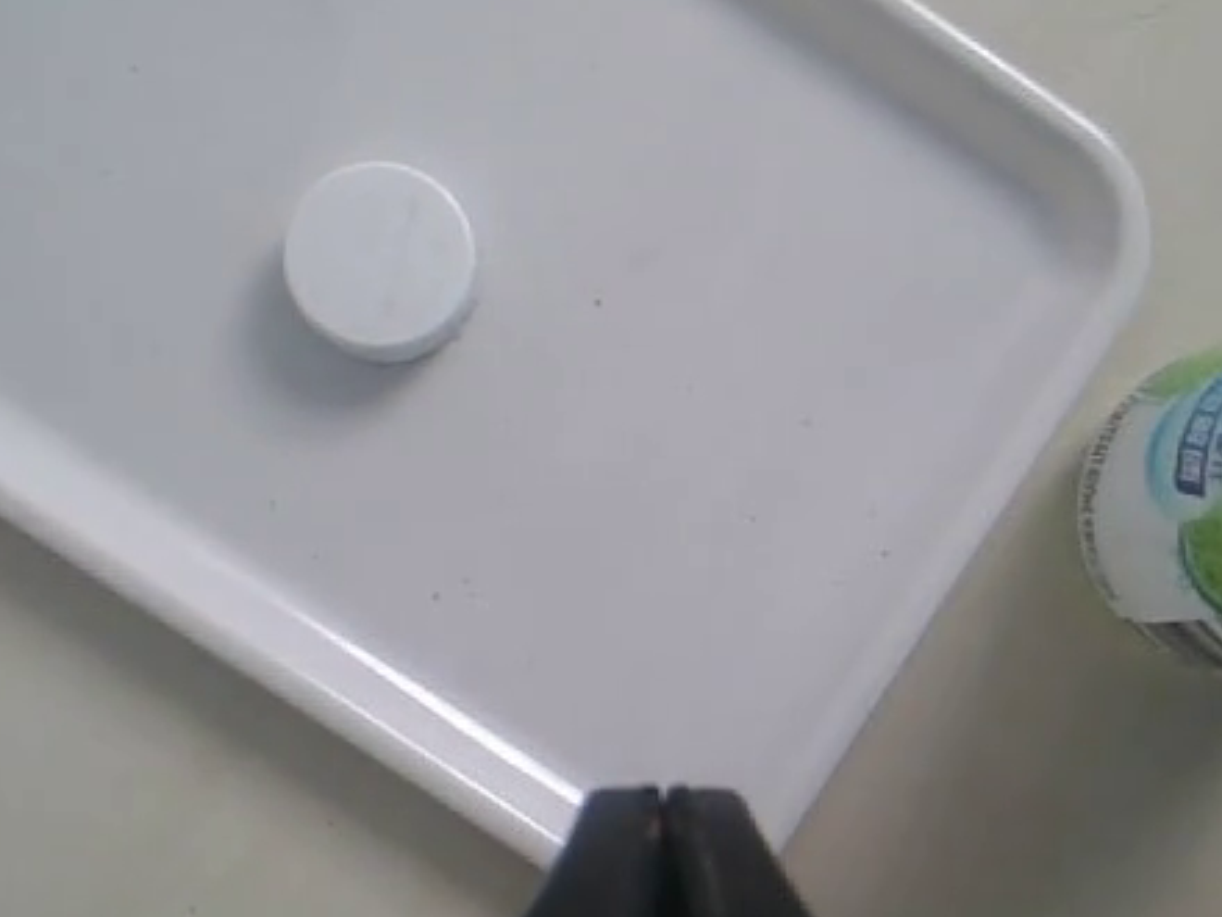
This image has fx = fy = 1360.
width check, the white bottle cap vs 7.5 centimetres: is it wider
no
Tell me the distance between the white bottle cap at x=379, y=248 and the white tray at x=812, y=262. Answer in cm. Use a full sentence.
The vector from the white bottle cap at x=379, y=248 to the white tray at x=812, y=262 has a length of 9.4 centimetres.
